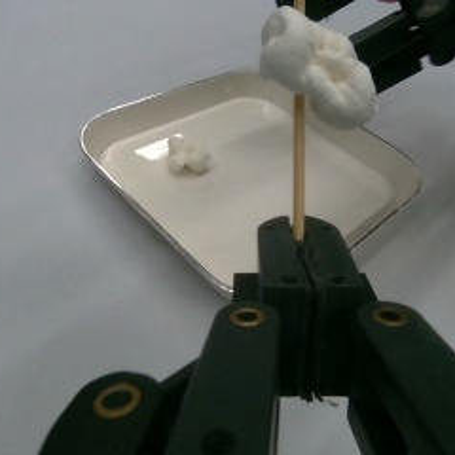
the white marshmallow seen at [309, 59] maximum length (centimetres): 3.6
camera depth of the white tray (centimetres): 28.0
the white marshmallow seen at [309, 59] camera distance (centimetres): 9.7
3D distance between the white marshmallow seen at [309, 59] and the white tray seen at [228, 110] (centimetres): 19.0
